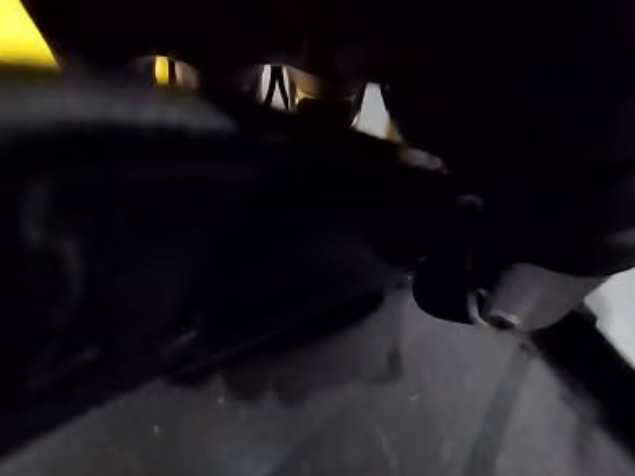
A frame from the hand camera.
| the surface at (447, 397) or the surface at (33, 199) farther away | the surface at (447, 397) |
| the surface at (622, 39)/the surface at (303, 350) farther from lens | the surface at (303, 350) |
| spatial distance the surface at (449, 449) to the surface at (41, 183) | 11cm |
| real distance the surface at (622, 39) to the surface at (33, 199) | 7cm |
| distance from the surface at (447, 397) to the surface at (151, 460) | 8cm |
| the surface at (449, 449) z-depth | 12cm |
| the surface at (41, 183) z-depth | 7cm |
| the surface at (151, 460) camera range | 9cm |
